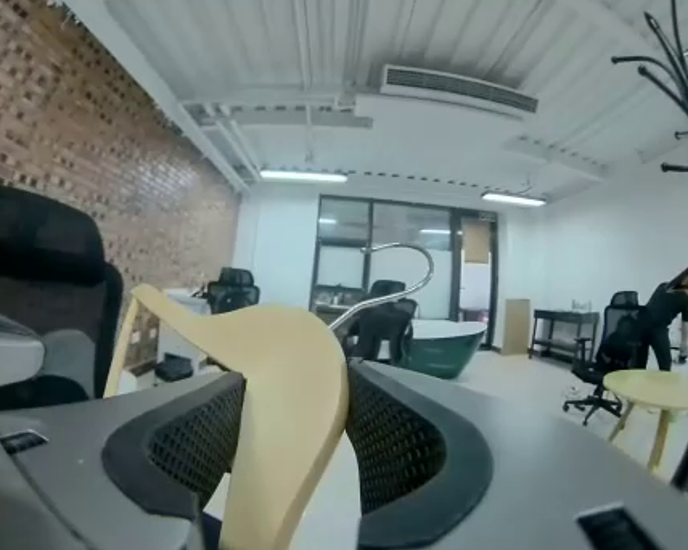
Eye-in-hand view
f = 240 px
<question>How much distance separates the camera from the spot at (105, 357)?</question>
<answer>Roughly 2 feet.</answer>
<question>Let me check the distance from the spot at (264, 201) to the spot at (272, 193).</question>
<answer>Roughly 1 foot.</answer>
<question>Give the 3D distance separating the spot at (484, 348) and the spot at (147, 327).</question>
<answer>Roughly 27 feet.</answer>
